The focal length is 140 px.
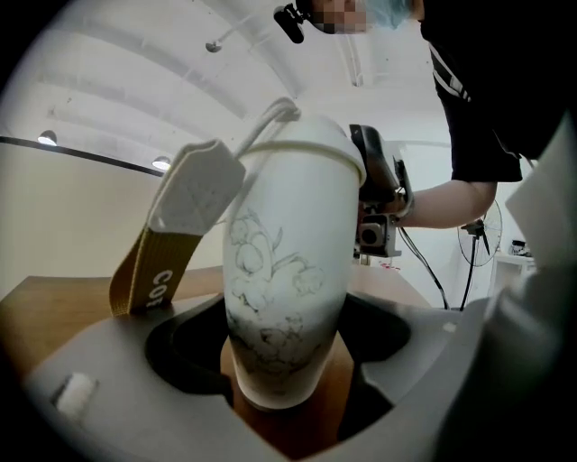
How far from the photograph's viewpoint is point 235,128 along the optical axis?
2.946 metres

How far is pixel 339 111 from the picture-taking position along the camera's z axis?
5.841ft

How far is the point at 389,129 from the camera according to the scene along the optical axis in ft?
4.753

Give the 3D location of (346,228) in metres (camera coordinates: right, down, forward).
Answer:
(0.032, 0.000, 0.069)

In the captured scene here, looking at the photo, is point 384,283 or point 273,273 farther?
point 384,283

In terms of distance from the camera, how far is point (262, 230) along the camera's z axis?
0.062 meters

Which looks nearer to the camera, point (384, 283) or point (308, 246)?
point (308, 246)

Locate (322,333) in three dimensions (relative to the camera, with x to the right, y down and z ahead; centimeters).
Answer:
(2.1, 6.2, 6.8)

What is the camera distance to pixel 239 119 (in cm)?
277.0

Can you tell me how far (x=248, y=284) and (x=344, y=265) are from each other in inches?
2.12

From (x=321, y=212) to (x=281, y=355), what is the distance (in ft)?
0.273

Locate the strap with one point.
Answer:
(148,272)

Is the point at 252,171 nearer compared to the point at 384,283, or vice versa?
the point at 252,171

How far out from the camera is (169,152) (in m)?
2.979

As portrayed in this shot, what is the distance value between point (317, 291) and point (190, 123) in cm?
430.7

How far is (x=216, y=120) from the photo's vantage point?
103.62 inches

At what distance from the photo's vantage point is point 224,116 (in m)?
2.591
